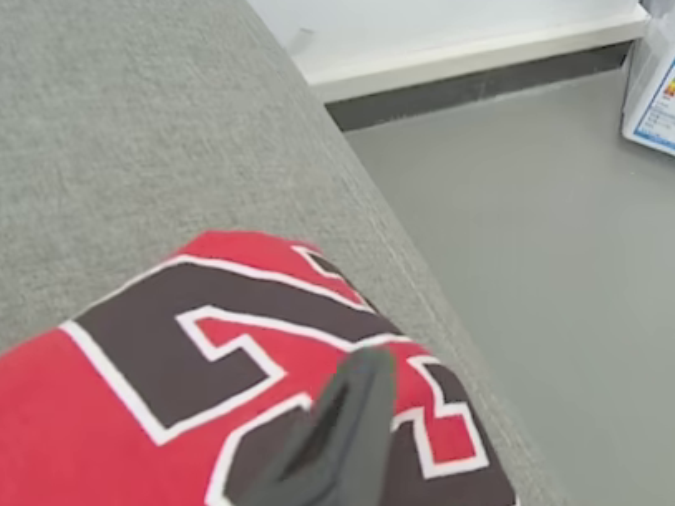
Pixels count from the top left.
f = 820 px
Operator: Estimate the real-world distance between the spot at (453, 15) and the spot at (110, 116). Tell me briefly.
Robot: 0.477 m
Operator: Is the spot at (110, 116) farther from the camera than the spot at (380, 75)? (Y/N)
Robot: N
Operator: Compute the depth of the spot at (423, 10) in camera coordinates. Tell me briefly.
Robot: Maybe 0.662 m.
